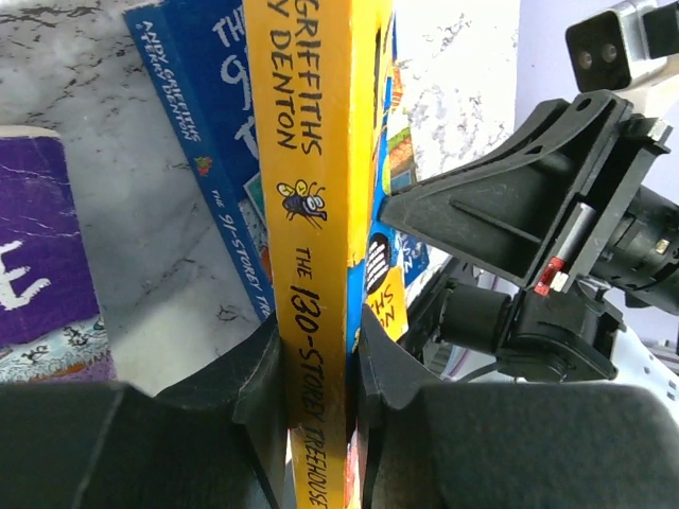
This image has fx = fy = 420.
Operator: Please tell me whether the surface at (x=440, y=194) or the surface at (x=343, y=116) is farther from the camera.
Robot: the surface at (x=440, y=194)
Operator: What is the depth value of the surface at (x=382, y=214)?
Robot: 20.4 cm
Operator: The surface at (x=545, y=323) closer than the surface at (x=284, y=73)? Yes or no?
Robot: no
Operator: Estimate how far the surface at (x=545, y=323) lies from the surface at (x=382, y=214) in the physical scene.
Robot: 21.0 cm
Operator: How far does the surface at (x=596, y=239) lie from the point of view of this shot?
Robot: 19.9 cm
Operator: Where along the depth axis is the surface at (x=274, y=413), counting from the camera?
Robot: 10.0 cm
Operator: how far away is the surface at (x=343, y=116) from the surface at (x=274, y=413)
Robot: 7.0 cm
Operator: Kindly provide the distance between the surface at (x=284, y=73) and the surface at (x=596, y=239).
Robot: 18.4 cm
